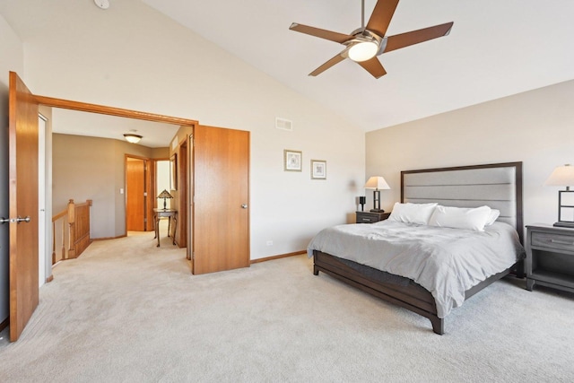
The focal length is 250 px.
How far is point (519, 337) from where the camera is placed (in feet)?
6.72

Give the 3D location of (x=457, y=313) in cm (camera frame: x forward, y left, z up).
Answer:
(245, -165, -118)

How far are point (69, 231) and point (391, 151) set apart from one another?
6.09m

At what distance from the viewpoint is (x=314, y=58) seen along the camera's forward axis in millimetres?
3564

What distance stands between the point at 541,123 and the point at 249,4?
3952 mm

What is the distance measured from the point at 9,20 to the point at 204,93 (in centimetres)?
193

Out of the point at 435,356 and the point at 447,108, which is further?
the point at 447,108

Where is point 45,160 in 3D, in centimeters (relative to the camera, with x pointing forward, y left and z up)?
(324, 310, 40)

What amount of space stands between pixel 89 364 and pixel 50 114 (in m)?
3.33

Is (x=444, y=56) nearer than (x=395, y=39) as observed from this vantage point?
No

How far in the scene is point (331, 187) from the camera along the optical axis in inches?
198

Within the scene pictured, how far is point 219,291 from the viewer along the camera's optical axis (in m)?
3.02

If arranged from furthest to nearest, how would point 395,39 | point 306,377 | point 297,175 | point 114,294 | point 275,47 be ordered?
1. point 297,175
2. point 275,47
3. point 114,294
4. point 395,39
5. point 306,377

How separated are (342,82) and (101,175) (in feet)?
19.4

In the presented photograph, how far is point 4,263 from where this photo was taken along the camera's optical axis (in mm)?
2199

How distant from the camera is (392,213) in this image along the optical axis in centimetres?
426

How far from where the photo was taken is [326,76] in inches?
153

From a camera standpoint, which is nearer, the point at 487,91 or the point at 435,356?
the point at 435,356

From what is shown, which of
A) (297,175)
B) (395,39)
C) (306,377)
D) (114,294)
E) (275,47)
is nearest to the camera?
(306,377)

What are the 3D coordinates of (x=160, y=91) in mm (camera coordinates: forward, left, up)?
(3328, 1657, 1309)

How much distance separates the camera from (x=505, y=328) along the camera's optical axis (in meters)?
2.18

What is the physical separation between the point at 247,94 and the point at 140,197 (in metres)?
5.32

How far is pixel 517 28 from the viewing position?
2510 mm
